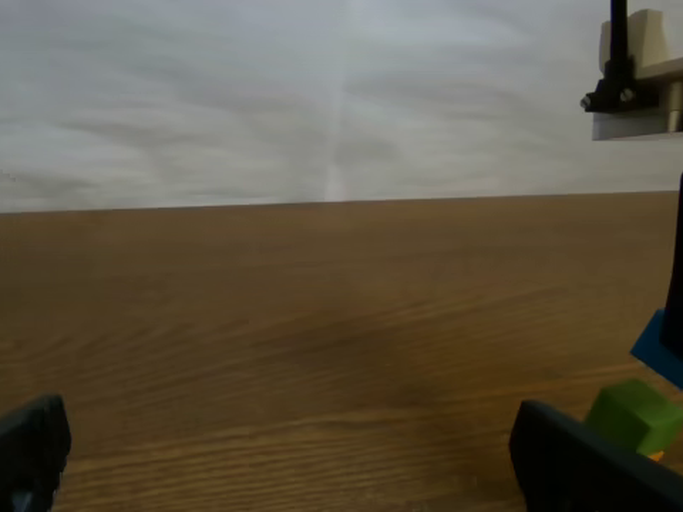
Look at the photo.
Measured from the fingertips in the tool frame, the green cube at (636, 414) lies 162 millimetres right, 91 millimetres down and 102 millimetres forward.
